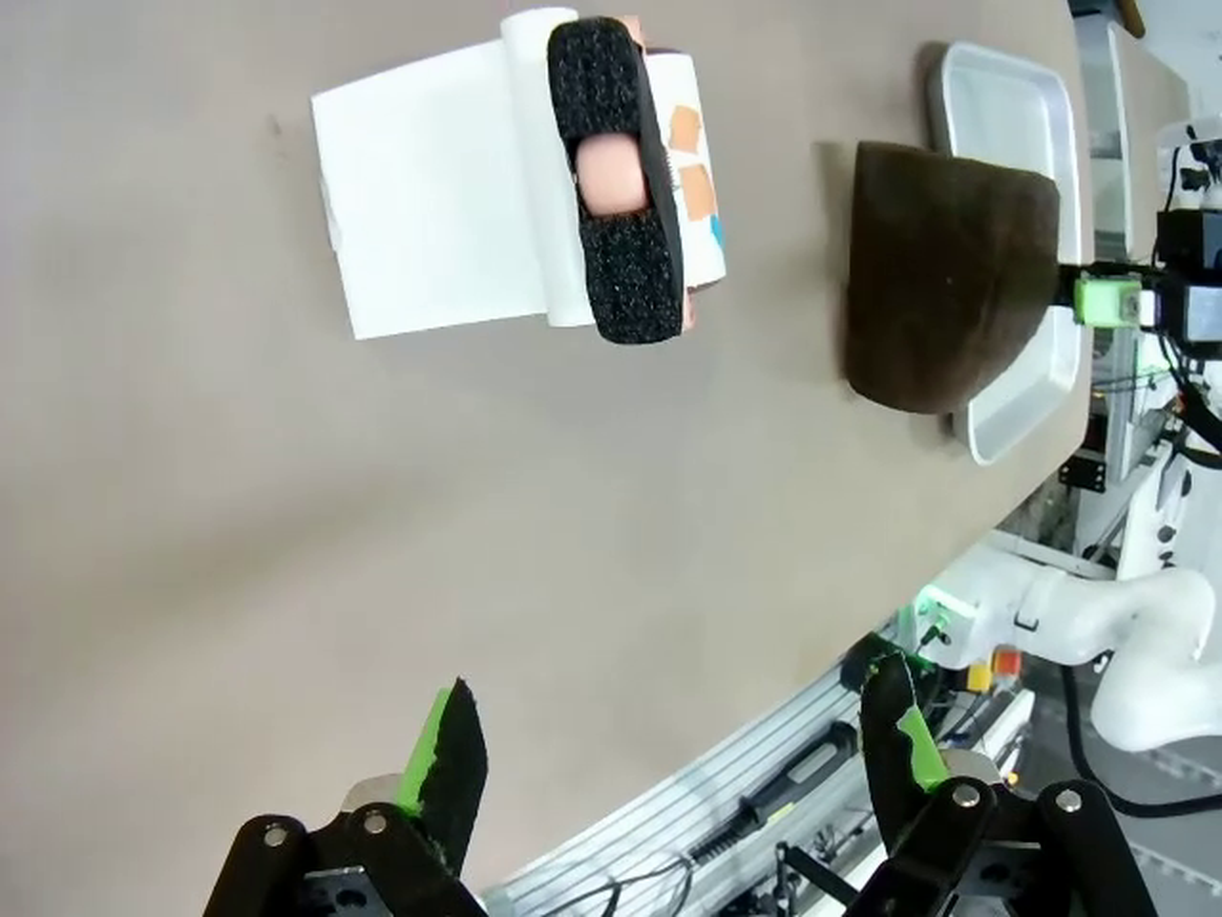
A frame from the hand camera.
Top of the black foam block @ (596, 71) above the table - 15 centimeters
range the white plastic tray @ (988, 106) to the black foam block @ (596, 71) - 54 centimeters
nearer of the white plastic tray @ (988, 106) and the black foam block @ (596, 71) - the black foam block
